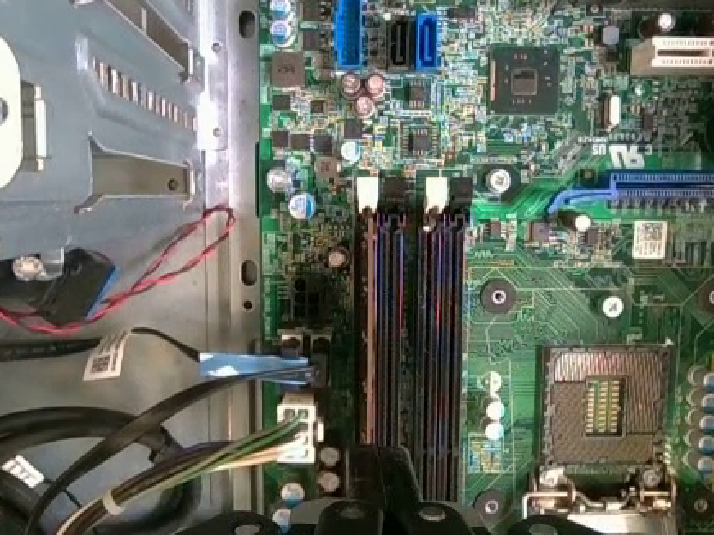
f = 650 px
camera depth of the green motherboard @ 578,310 = 223 mm
depth reading for the grey metal drive cage @ 18,79 = 69 mm
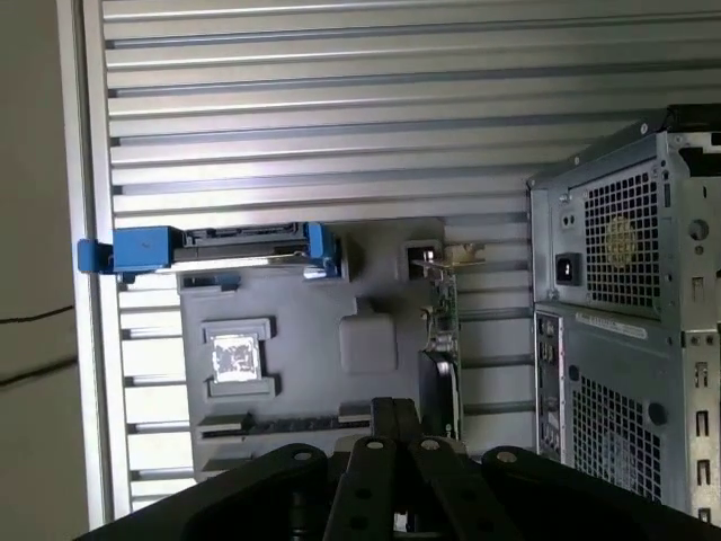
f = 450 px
camera depth of the grey holder @ 372,339 = 221 mm
depth reading for the ram @ 287,424 = 353 mm
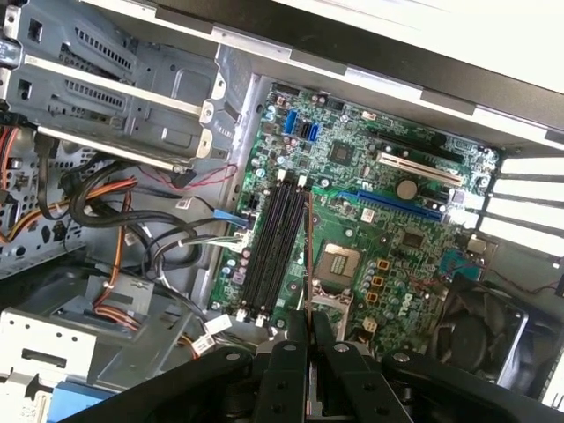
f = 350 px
camera depth of point 515,226 = 307 mm
depth reading for point 189,211 = 360 mm
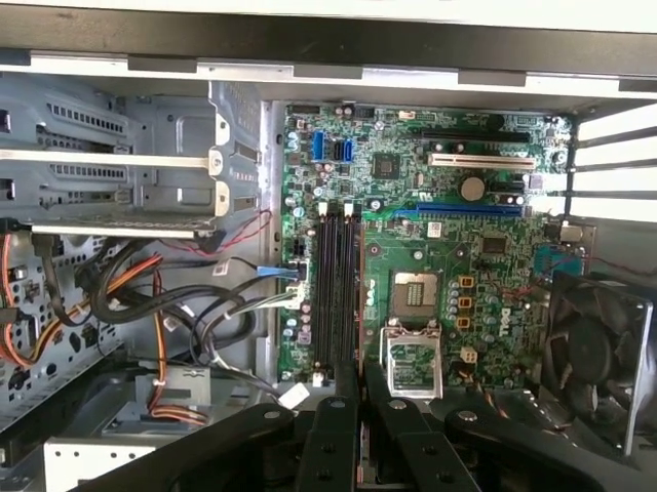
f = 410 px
camera depth of point 534,187 = 346 mm
depth reading for the fan @ 601,349 = 253 mm
